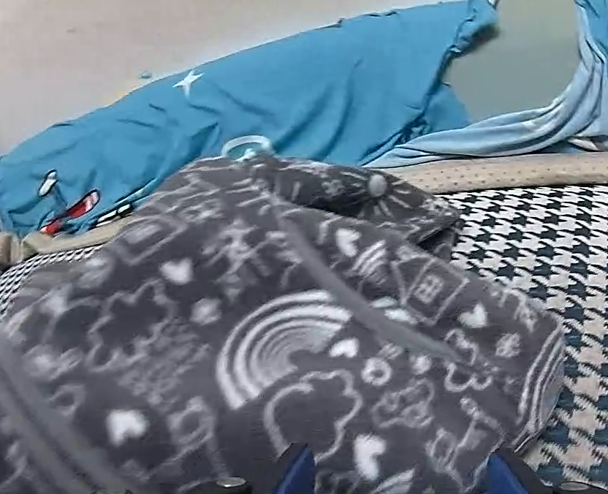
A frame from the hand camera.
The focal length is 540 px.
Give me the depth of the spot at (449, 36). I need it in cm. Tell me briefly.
The distance between the lens and the spot at (449, 36) is 47.4 cm.
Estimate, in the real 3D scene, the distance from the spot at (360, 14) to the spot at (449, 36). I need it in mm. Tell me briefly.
The Euclidean distance from the spot at (360, 14) to the spot at (449, 36) measures 149 mm.
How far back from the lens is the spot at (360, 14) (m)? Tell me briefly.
Relative to the camera, the spot at (360, 14) sits at a depth of 0.585 m.
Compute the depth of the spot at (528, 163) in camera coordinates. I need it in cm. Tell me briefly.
Looking through the camera, the spot at (528, 163) is about 44.3 cm away.
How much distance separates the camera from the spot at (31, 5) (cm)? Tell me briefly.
In this image, the depth of the spot at (31, 5) is roughly 79.6 cm.
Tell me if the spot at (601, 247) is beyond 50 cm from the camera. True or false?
False
